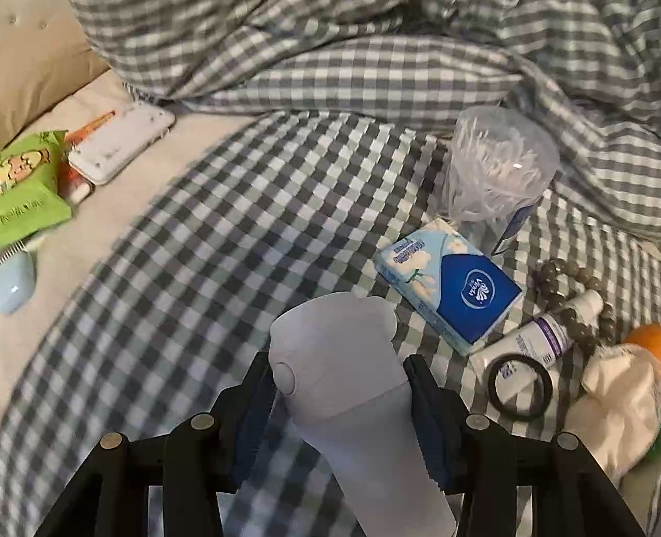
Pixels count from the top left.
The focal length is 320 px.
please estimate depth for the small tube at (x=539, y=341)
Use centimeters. 15.6
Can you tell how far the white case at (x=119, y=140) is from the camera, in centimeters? 23.6
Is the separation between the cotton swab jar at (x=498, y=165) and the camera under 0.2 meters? yes
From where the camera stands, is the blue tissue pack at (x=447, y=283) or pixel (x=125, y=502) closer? pixel (x=125, y=502)
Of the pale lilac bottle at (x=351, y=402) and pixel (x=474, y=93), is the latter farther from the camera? yes
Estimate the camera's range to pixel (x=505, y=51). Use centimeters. 19.3
